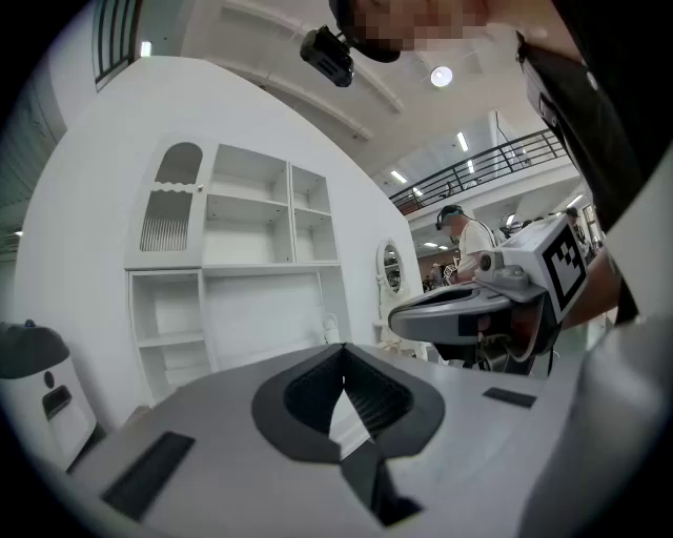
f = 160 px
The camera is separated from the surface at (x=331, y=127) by 3661 mm.
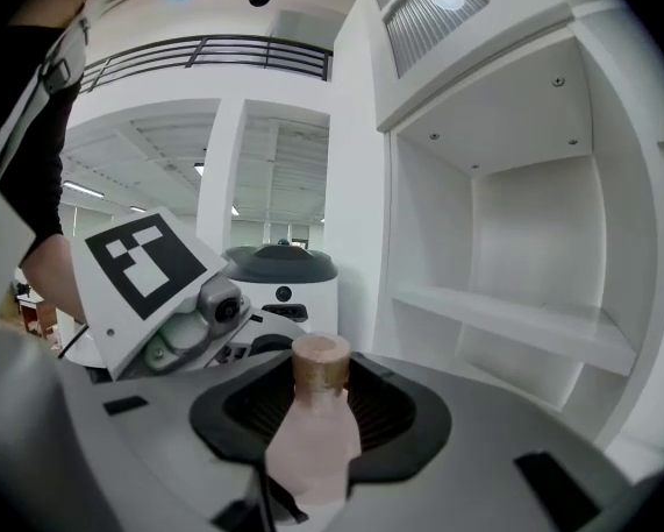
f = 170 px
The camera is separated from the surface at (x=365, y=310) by 838 mm.
